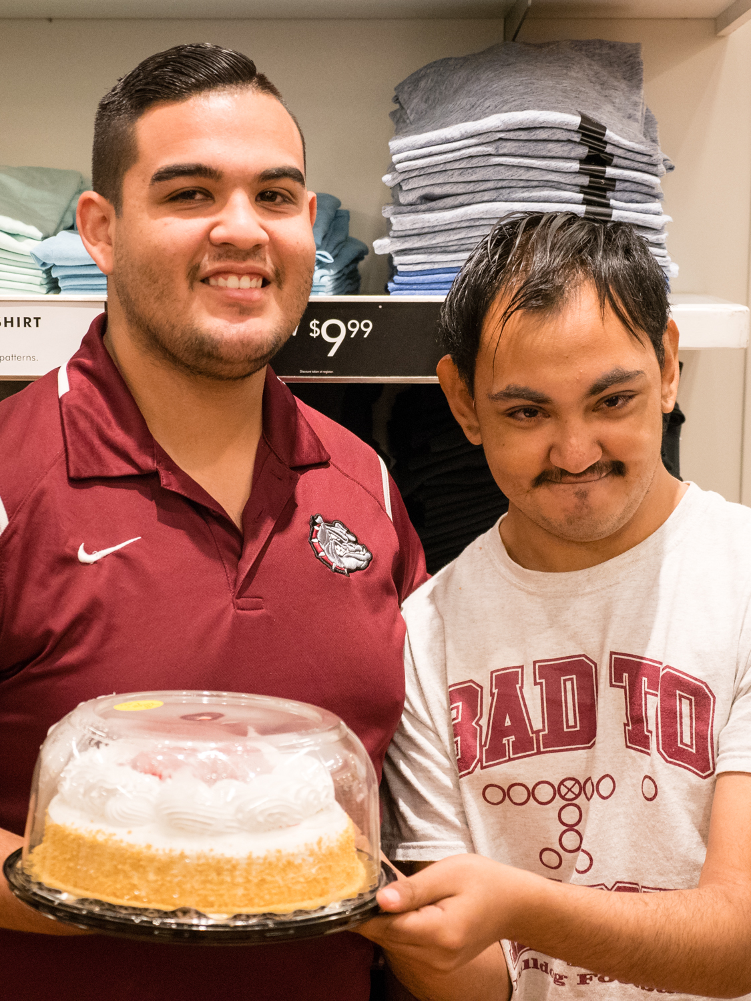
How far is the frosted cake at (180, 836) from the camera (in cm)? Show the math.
Edge pixels: (28, 853), (378, 872)
Actual size ≈ 28.9 cm
Size in the image = √((378 − 28)² + (872 − 853)²) = 351 px
Focal length ≈ 1120 px
Distance = focal length × actual size ÷ size in the image = 1120 × 28.9 ÷ 351 = 92.2 cm
